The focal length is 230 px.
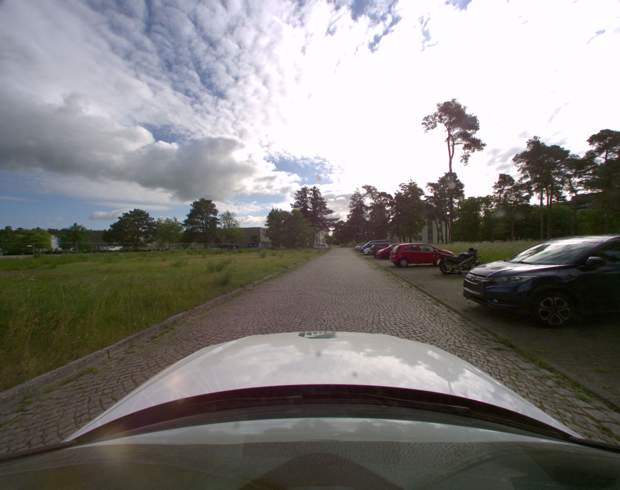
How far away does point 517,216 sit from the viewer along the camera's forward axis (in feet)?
208

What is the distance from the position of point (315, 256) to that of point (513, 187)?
7295cm

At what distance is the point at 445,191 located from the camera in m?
53.1

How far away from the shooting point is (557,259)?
4516 mm

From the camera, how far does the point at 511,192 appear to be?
224ft

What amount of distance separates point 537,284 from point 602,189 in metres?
63.9

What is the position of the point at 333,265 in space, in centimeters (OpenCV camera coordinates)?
(126, 146, 1544)

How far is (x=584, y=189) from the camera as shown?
50.0m

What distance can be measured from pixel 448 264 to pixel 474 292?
6.30 m

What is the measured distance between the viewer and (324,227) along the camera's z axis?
251 feet

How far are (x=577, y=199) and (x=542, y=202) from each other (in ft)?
58.5

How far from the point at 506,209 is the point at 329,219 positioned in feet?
178

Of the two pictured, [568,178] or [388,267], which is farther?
[568,178]

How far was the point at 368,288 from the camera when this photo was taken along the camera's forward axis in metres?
7.60

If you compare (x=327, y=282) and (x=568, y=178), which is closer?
(x=327, y=282)

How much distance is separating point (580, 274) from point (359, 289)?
4.75m

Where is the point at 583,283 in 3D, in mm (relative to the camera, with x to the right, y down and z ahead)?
(4666, 675, 4024)

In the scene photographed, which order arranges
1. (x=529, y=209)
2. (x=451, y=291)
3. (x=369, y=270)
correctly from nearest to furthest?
(x=451, y=291)
(x=369, y=270)
(x=529, y=209)

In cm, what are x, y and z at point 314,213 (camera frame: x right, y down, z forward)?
(4, -929, 7297)

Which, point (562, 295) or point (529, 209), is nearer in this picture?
point (562, 295)

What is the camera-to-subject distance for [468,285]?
5127mm

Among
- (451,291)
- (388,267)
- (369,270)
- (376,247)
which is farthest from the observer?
(376,247)

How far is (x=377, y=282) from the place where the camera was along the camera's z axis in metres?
8.62
